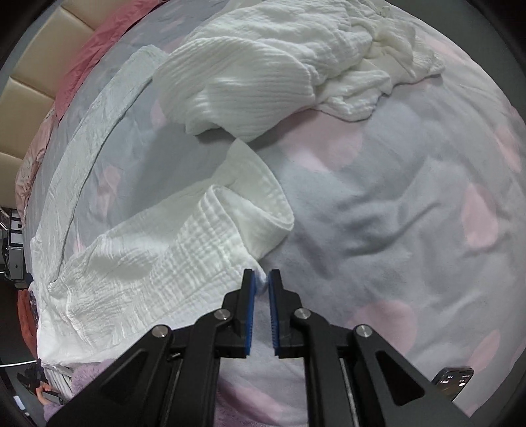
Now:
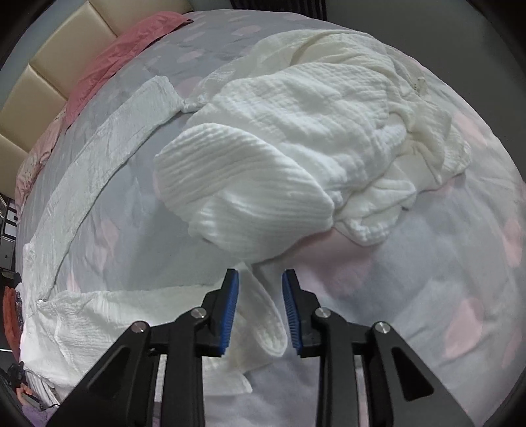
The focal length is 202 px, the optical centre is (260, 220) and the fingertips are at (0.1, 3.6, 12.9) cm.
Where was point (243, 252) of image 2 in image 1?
[236, 124]
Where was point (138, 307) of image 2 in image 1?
[140, 230]
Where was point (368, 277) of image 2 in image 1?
[363, 147]
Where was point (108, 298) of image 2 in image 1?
[112, 234]
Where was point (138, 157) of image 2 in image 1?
[135, 106]
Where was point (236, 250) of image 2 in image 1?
[229, 122]
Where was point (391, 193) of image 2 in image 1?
[366, 77]
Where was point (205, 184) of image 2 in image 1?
[198, 81]
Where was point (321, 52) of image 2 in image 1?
out of view
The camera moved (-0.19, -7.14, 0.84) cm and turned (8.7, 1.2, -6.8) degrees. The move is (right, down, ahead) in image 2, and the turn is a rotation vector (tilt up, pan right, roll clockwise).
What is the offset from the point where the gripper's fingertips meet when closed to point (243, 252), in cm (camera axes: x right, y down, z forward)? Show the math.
Same point in image 1: (236, 124)
Lens distortion: too large to triangulate
Depth by eye ≈ 13.8 cm
Right of the camera = (x − centre x) × depth / focal length = (243 − 260) × 13.8 / 202 = -1.2 cm
Down from the camera = (y − centre y) × depth / focal length = (252 − 220) × 13.8 / 202 = 2.2 cm
From the fingertips = (right, down, depth) − fingertips = (-1.2, 2.2, 13.8) − (0.1, 3.6, 12.9) = (-1.3, -1.4, 0.9) cm
Would the fingertips close on that exact spot? maybe
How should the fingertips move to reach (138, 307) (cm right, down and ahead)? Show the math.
Same point in image 1: (140, 230)
Lens distortion: too large to triangulate
Depth by eye ≈ 17.8 cm
Right of the camera ≈ -13.5 cm
Down from the camera ≈ 9.7 cm
From the fingertips = (right, down, depth) − fingertips = (-13.5, 9.7, 17.8) − (0.1, 3.6, 12.9) = (-13.6, 6.1, 4.9) cm
Would the fingertips close on that exact spot? no
